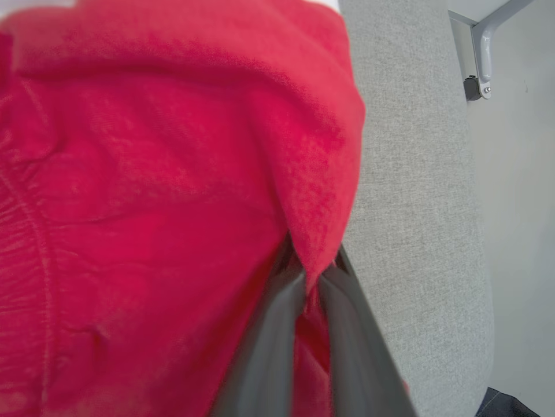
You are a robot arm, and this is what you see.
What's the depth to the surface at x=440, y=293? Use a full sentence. The camera sees the surface at x=440, y=293 at a depth of 0.190 m.
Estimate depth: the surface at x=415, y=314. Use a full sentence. Relative to the camera, the surface at x=415, y=314 sits at a depth of 0.180 m.
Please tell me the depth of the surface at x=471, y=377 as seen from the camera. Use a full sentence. Measured from the camera, the surface at x=471, y=377 is 0.200 m away.
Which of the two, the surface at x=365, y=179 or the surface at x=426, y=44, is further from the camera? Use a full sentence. Of the surface at x=365, y=179 and the surface at x=426, y=44, the more remote from the camera is the surface at x=426, y=44.
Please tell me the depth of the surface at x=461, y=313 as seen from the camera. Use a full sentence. The estimated depth of the surface at x=461, y=313 from the camera is 0.197 m.
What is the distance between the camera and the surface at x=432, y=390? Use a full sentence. From where the picture was taken, the surface at x=432, y=390 is about 0.186 m away.
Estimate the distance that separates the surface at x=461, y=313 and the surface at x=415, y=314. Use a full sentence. Measured point to point, the surface at x=461, y=313 and the surface at x=415, y=314 are 0.047 m apart.
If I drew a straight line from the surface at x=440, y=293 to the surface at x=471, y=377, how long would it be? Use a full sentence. The segment joining the surface at x=440, y=293 and the surface at x=471, y=377 has a length of 0.076 m.
